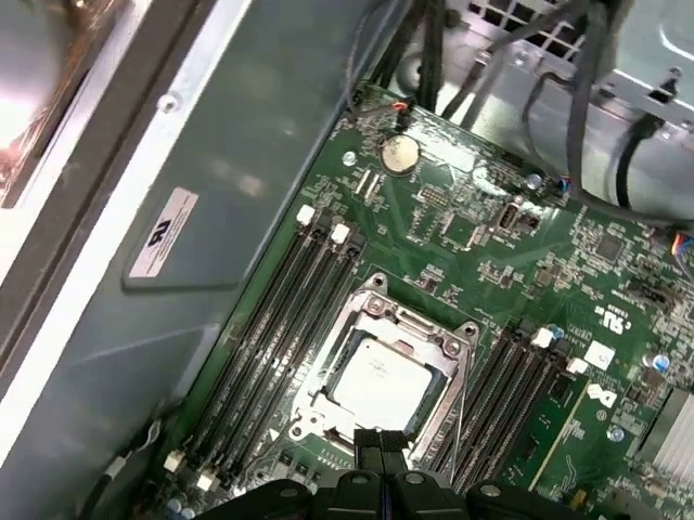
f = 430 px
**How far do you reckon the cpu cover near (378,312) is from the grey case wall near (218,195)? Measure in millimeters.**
110 mm

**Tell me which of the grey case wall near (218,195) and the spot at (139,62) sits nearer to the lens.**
the spot at (139,62)

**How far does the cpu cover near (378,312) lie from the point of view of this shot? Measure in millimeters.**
229 mm

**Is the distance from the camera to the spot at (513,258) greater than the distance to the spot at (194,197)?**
yes

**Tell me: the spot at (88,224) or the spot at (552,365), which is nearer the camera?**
the spot at (88,224)

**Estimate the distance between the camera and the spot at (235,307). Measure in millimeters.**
243 mm

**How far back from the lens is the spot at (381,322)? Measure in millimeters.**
227 mm

